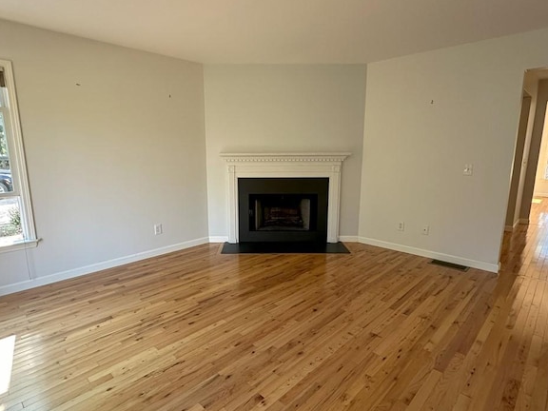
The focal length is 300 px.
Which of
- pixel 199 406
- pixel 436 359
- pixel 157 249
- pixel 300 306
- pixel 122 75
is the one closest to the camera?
pixel 199 406

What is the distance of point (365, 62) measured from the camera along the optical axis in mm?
4044

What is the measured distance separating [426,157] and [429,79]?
0.92m

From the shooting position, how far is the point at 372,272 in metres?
3.46

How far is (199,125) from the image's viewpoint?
416cm

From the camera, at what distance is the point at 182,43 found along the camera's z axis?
3.24 metres

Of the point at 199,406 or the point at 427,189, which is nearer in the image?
the point at 199,406

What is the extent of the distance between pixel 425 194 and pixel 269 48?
262 centimetres

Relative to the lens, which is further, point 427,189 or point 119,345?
point 427,189

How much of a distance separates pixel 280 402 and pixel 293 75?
12.4 feet

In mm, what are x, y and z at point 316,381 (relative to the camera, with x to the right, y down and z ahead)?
(255, 1069, 1836)

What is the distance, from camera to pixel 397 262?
380cm

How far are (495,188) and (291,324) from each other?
2762 millimetres

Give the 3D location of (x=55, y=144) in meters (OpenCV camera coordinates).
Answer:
(-2.21, -0.62, 2.99)

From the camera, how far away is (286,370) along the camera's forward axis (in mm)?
1924

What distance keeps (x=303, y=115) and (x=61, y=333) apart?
11.9ft

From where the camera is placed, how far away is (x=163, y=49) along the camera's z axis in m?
3.45

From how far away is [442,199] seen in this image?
3802mm

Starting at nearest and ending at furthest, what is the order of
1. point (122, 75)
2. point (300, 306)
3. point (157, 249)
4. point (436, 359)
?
point (436, 359) < point (300, 306) < point (122, 75) < point (157, 249)

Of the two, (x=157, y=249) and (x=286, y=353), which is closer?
(x=286, y=353)

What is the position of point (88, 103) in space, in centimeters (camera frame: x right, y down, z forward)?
(-197, -109, 315)

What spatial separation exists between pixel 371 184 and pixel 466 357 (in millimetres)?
2663

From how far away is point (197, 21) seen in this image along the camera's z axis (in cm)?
268
